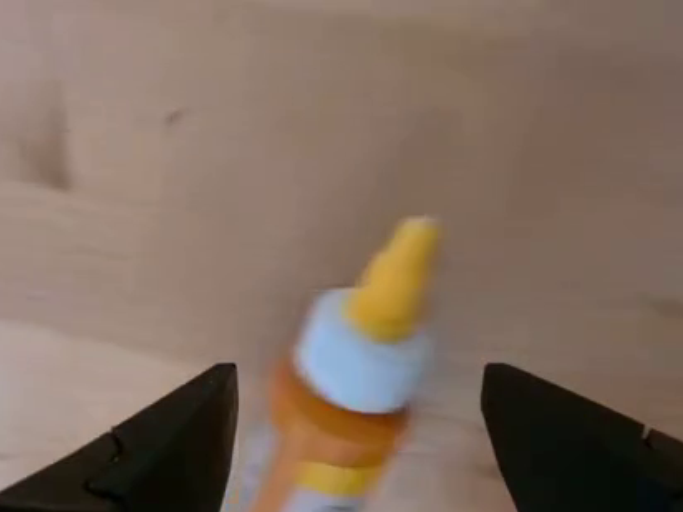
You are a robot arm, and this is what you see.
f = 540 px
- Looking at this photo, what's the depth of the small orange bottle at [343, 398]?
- 11 centimetres
